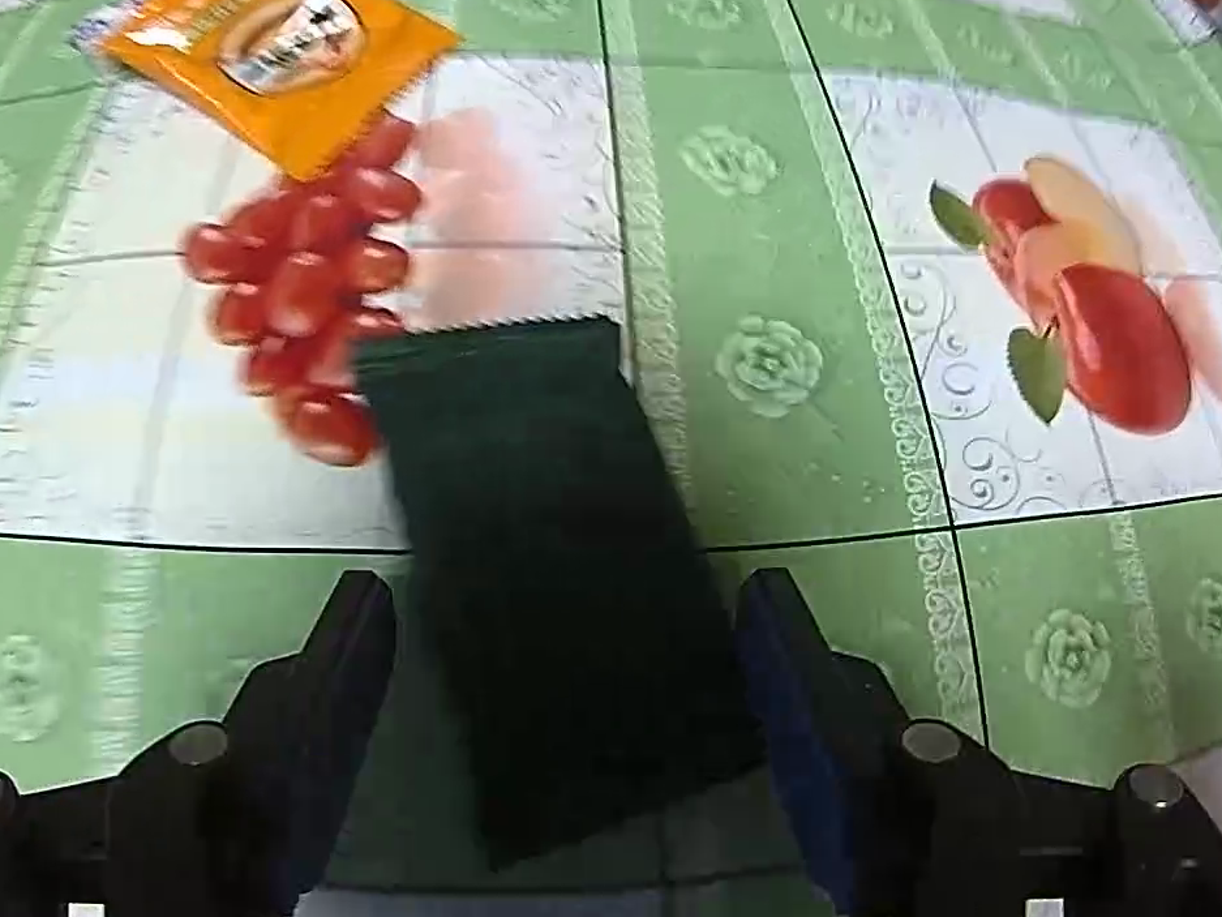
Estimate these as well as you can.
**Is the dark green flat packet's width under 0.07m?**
Yes

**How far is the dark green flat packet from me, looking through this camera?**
0.135m

